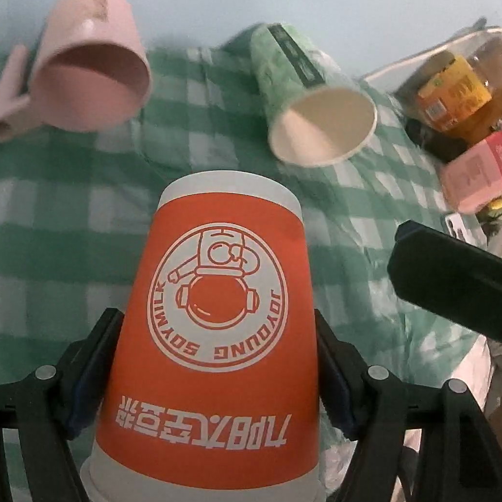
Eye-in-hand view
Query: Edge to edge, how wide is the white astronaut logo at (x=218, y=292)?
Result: 0.040 m
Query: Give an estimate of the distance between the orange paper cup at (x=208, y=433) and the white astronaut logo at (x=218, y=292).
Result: 0.036 m
